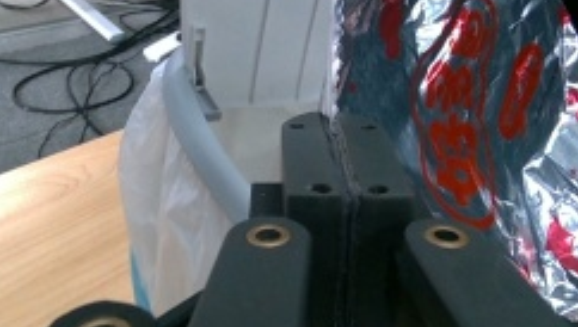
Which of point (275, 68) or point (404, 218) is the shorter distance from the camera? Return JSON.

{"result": "point (404, 218)"}

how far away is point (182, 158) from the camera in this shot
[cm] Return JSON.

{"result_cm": 24.1}

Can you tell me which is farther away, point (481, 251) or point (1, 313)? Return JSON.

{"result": "point (1, 313)"}

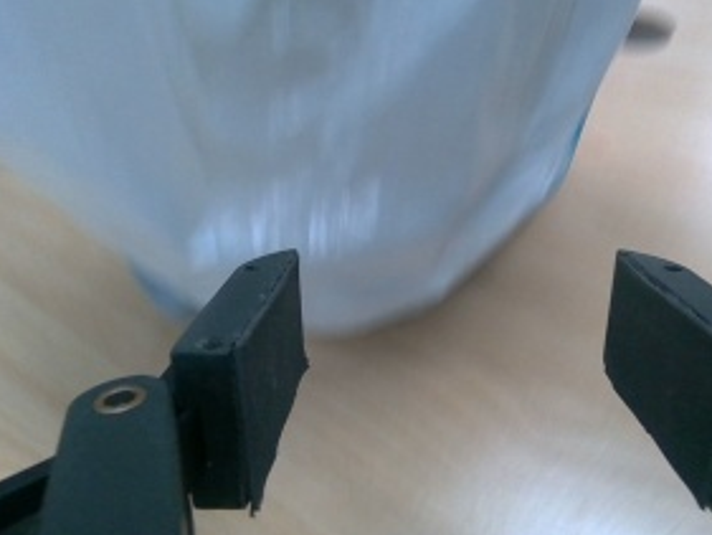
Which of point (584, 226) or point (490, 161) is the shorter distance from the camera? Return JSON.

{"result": "point (490, 161)"}

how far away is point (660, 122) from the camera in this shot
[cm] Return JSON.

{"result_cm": 29.0}

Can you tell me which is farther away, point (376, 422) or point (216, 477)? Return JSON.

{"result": "point (376, 422)"}

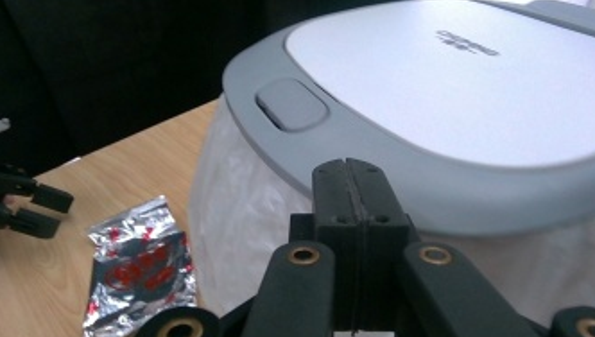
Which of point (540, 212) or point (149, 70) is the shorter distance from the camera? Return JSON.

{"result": "point (540, 212)"}

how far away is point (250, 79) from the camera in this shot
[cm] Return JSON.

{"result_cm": 18.2}

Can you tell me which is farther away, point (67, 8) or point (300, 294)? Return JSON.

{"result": "point (67, 8)"}

